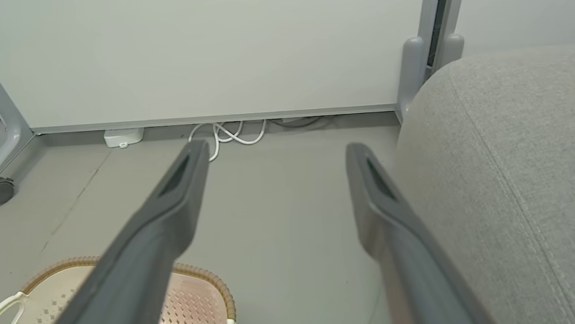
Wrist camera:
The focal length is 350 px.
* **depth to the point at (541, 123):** 30.1 centimetres
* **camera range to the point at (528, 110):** 31.6 centimetres
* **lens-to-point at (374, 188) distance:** 8.4 centimetres
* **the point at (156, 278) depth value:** 7.1 centimetres
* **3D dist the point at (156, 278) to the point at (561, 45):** 52.6 centimetres
